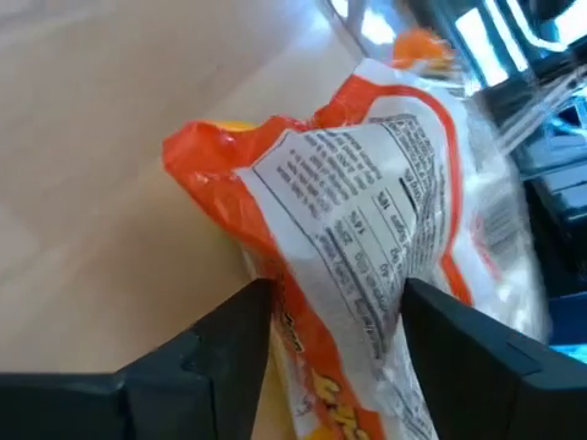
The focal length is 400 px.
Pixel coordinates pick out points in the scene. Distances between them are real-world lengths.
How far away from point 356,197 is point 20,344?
0.309 ft

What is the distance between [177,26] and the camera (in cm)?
16.8

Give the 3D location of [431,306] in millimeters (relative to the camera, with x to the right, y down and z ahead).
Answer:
(30, 19, 86)

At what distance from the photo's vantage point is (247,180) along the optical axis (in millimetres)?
101

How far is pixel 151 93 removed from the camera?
150mm

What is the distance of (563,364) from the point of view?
6.0 cm

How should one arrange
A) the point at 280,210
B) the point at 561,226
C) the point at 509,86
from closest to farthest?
the point at 280,210, the point at 509,86, the point at 561,226

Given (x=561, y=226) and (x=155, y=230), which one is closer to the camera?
(x=155, y=230)

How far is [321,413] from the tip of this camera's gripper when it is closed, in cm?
3.5

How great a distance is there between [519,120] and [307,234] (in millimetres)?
392

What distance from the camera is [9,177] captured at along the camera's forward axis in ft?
0.37

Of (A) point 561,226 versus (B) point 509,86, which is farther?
(A) point 561,226

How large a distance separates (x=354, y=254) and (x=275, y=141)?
0.121 ft

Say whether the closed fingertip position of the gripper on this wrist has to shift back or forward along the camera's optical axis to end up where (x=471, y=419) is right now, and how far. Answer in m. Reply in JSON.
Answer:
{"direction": "back", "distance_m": 0.039}

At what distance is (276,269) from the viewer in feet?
0.33

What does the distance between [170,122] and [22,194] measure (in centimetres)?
5.8

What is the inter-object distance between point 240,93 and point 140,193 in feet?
0.23

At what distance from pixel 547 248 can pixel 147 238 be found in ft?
1.86

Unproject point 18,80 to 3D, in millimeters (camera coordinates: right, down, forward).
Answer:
(-83, -42, 120)

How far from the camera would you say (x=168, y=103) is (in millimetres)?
154

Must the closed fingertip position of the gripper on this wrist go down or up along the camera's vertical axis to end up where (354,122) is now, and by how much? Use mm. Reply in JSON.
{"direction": "up", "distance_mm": 48}

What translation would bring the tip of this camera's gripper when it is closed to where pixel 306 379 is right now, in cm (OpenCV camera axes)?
(-0.8, 2.4, 0.0)

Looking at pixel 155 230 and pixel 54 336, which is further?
pixel 155 230

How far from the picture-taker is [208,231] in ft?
0.51

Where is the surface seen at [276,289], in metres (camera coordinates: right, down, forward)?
(-0.004, 0.018, 0.104)

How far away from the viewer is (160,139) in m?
0.15

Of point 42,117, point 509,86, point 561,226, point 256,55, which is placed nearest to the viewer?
point 42,117
